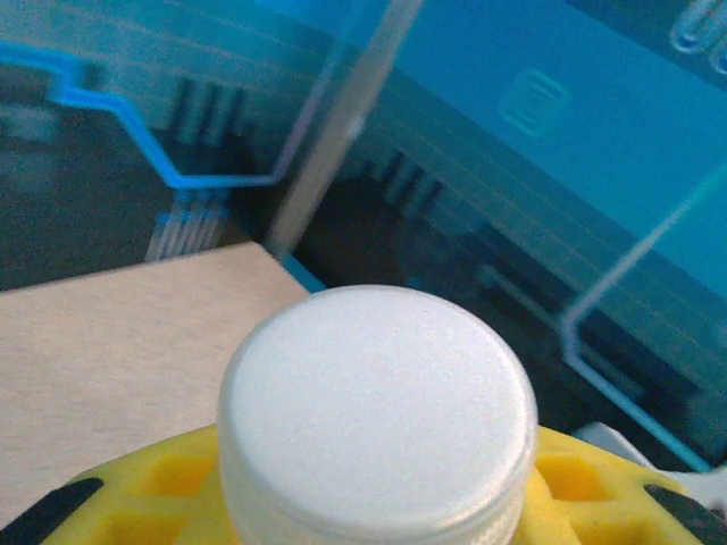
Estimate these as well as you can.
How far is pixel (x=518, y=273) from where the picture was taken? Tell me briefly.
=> It's about 693 mm away.
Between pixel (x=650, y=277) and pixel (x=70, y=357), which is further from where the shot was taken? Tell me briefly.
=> Pixel (x=650, y=277) is further.
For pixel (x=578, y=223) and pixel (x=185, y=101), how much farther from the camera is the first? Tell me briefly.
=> I'd say 96 mm.
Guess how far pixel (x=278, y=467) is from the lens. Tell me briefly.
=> 49 mm from the camera.
